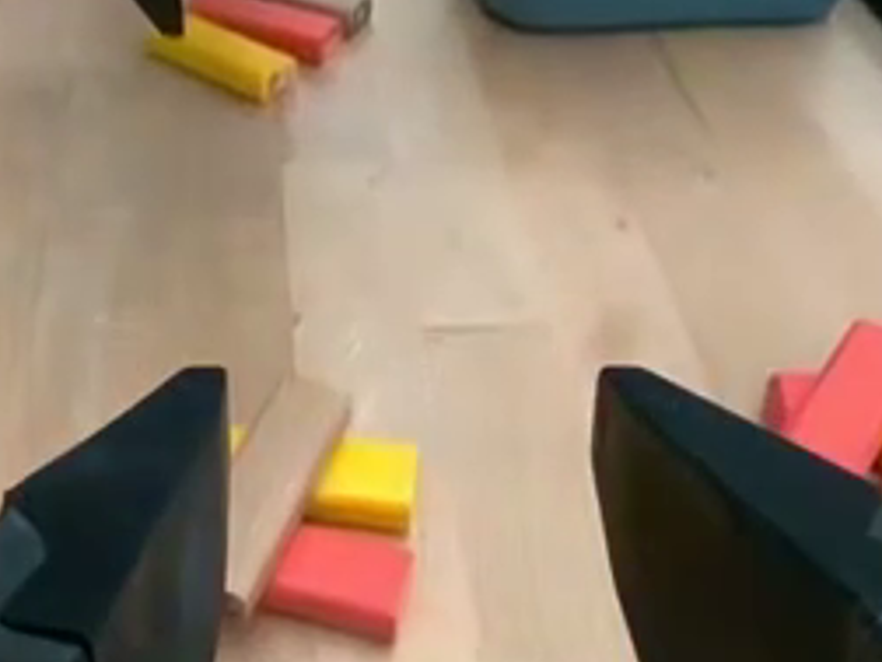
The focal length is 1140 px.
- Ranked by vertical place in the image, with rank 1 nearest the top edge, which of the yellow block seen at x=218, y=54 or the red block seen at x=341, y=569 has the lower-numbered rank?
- The yellow block.
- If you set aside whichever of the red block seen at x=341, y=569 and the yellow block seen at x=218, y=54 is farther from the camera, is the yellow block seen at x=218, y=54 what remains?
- No.
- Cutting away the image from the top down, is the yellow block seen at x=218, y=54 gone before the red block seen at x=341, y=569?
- Yes.
